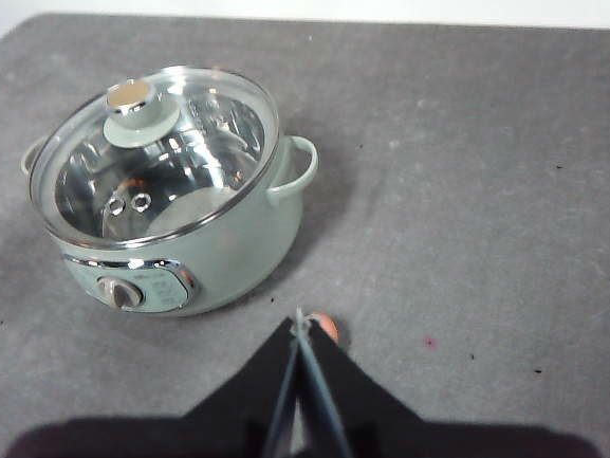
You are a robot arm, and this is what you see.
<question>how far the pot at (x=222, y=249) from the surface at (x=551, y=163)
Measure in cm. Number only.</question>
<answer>37.5</answer>
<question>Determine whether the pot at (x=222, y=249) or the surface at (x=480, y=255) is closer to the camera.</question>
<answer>pot at (x=222, y=249)</answer>
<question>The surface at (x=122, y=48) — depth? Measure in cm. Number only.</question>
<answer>84.5</answer>
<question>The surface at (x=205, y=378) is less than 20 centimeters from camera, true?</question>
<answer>No.</answer>
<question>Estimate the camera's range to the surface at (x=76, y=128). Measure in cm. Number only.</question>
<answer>47.1</answer>
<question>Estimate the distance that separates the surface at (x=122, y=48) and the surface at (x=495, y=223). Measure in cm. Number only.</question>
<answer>69.9</answer>
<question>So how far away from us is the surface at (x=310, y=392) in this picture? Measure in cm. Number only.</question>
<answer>10.2</answer>
